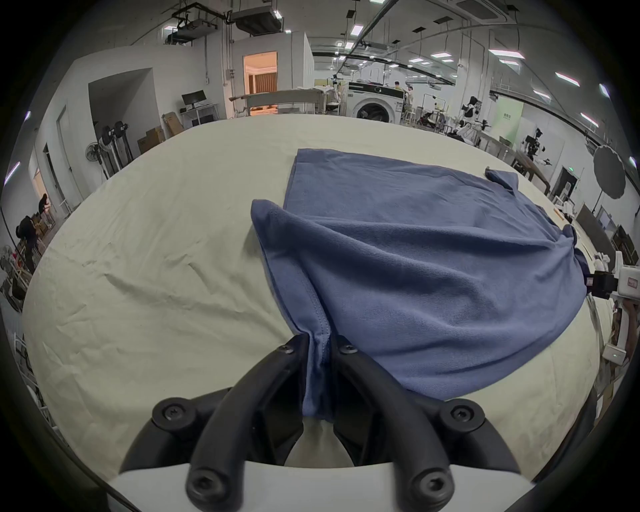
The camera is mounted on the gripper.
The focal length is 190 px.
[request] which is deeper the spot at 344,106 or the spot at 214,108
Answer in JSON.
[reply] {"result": "spot at 214,108"}
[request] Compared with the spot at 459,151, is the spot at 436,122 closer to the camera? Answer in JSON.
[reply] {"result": false}
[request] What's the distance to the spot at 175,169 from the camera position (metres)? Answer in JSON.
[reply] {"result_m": 0.27}
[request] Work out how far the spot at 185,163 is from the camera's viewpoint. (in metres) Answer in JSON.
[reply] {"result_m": 0.28}
